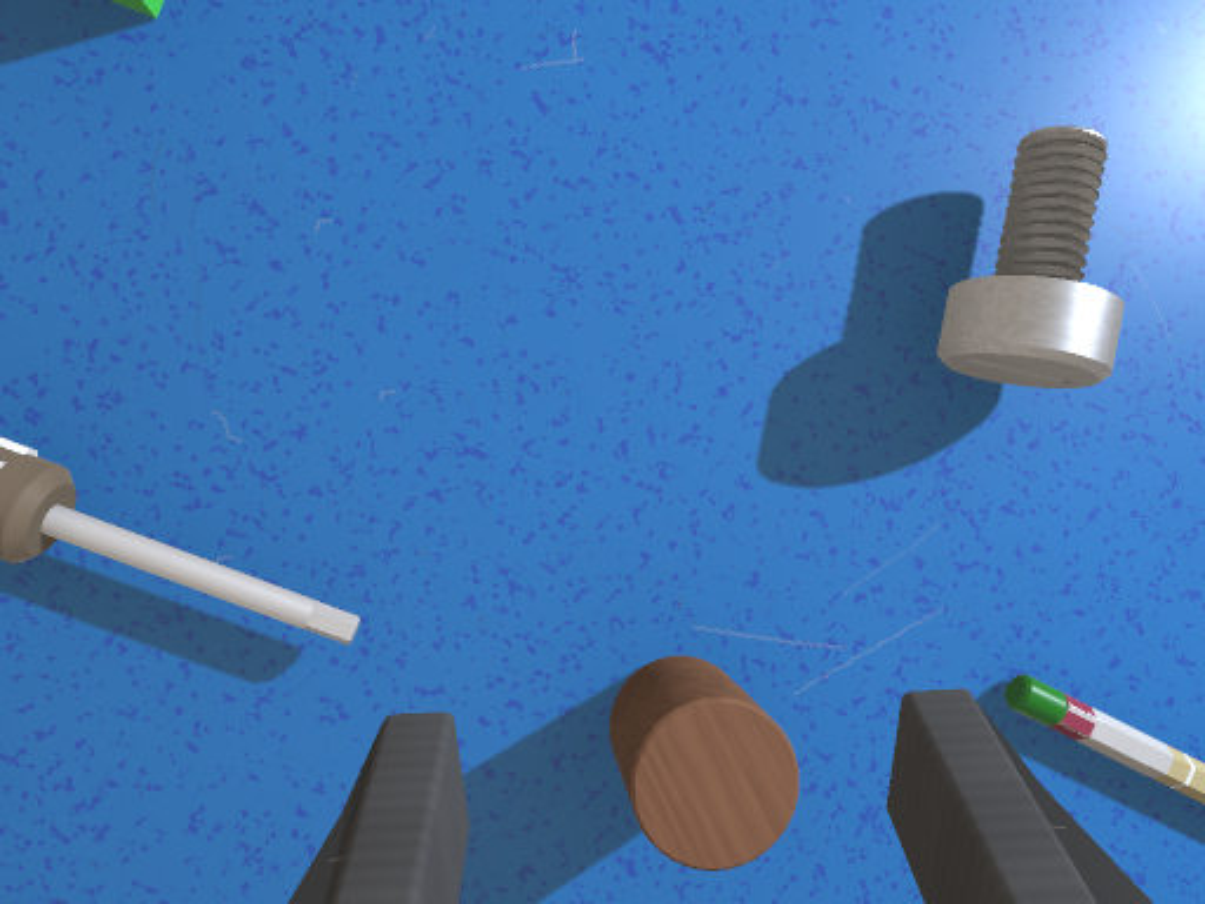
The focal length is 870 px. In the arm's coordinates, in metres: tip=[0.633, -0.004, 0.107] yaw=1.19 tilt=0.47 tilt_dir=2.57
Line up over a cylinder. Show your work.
Cylinder: pixel (702, 763)
Where the gripper would land: (615, 649)
Offset right in the picture ≈ 0.013 m
Offset up in the picture ≈ -0.015 m
Picture right, in the arm's axes = (cos(yaw), sin(yaw)) = (cos(1.19), sin(1.19)) = (0.372, 0.928)
Picture up, in the arm's axes = (-sin(yaw), cos(yaw)) = (-0.928, 0.372)
Move = offset right × picture right + offset up × picture up = 0.013 × (0.372, 0.928) + (-0.015) × (-0.928, 0.372) = (0.019, 0.006) m
Target = tip + move = (0.633, -0.004) + (0.019, 0.006) = (0.652, 0.002) m
Distance to move = √(0.019² + 0.006²) = 0.01992 m
Lined up already (within 0.02 m)? 0.01992 < 0.02, so yes
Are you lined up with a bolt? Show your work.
Bolt: pixel (1036, 307)
Where the gripper would land: (615, 649)
Offset right in the picture ≈ 0.092 m
Offset up in the picture ≈ 0.075 m
Picture right, in the arm's axes = (cos(yaw), sin(yaw)) = (cos(1.19), sin(1.19)) = (0.372, 0.928)
Picture up, in the arm's axes = (-sin(yaw), cos(yaw)) = (-0.928, 0.372)
Move = offset right × picture right + offset up × picture up = 0.092 × (0.372, 0.928) + 0.075 × (-0.928, 0.372) = (-0.035, 0.113) m
Target = tip + move = (0.633, -0.004) + (-0.035, 0.113) = (0.598, 0.109) m
Distance to move = √((-0.035)² + 0.113²) = 0.118 m
Lined up (within 0.02 m)? 0.118 ≥ 0.02, so no
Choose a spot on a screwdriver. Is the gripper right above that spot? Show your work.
Screwdriver: pixel (50, 516)
Where the gripper would land: (615, 649)
Offset right in the picture ≈ -0.123 m
Offset up in the picture ≈ 0.039 m
Picture right, in the arm's axes = (cos(yaw), sin(yaw)) = (cos(1.19), sin(1.19)) = (0.372, 0.928)
Picture up, in the arm's axes = (-sin(yaw), cos(yaw)) = (-0.928, 0.372)
Move = offset right × picture right + offset up × picture up = -0.123 × (0.372, 0.928) + 0.039 × (-0.928, 0.372) = (-0.082, -0.100) m
Target = tip + move = (0.633, -0.004) + (-0.082, -0.100) = (0.551, -0.104) m
Distance to move = √((-0.082)² + (-0.100)²) = 0.129 m
Lined up (within 0.02 m)? 0.129 ≥ 0.02, so no
